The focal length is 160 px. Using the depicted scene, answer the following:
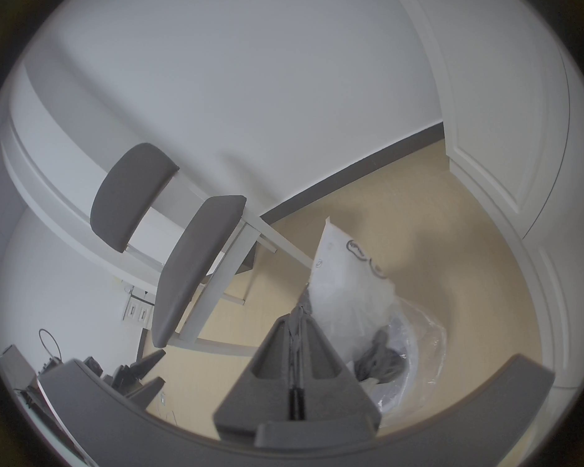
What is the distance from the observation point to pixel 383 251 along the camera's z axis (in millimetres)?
501

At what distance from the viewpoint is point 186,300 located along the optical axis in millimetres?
256

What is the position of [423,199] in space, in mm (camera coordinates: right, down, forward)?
(486, -124, 484)

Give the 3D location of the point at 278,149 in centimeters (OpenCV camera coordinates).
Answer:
(-6.0, -36.7, 65.5)

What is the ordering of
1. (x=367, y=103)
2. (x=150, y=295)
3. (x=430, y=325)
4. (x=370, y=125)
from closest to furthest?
(x=430, y=325), (x=367, y=103), (x=370, y=125), (x=150, y=295)

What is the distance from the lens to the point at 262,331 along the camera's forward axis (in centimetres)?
62.6

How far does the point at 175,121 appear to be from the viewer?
514mm

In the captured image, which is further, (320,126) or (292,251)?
(320,126)

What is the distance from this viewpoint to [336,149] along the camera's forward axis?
2.121 ft

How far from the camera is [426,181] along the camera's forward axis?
505 millimetres

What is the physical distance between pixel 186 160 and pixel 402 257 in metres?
1.004

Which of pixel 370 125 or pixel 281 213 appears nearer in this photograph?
pixel 370 125

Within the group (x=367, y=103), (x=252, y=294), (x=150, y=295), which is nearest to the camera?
(x=367, y=103)

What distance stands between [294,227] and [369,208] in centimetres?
39.8

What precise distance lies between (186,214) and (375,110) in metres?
0.938

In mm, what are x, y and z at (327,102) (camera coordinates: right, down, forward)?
(131, -491, 493)

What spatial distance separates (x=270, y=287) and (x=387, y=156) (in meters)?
0.832

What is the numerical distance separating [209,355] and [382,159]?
4.574ft

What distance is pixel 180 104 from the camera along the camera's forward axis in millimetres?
463

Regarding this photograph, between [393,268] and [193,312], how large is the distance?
1.814 feet

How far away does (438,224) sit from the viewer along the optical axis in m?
0.411

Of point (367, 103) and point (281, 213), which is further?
point (281, 213)

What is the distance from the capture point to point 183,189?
701 millimetres
